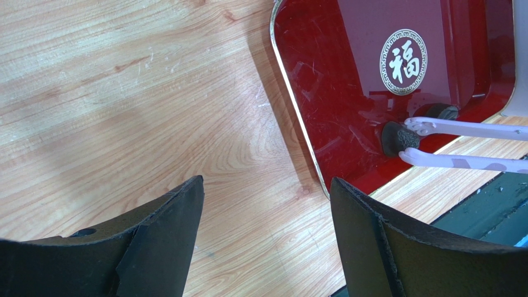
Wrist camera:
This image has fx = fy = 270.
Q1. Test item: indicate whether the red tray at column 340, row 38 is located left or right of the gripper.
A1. To line up with the red tray, the gripper must shift right.

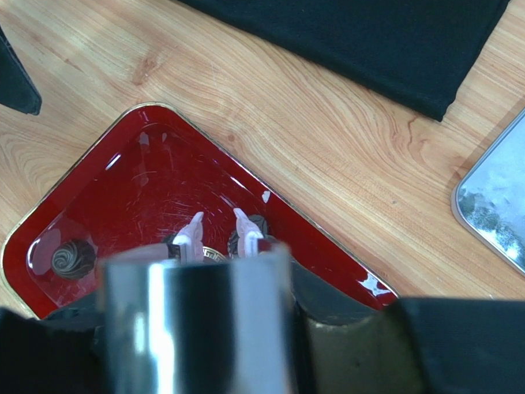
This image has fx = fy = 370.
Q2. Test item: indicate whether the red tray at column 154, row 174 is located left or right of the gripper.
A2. To line up with the red tray, the gripper must shift left.

